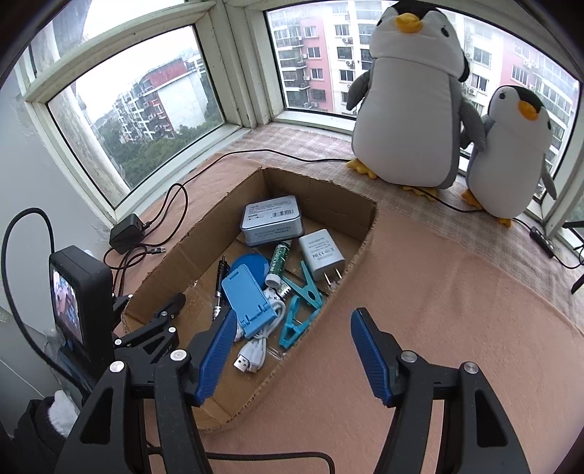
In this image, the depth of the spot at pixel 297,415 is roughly 170 mm.
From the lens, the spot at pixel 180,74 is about 338 mm away.
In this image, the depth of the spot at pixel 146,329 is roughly 172 mm.
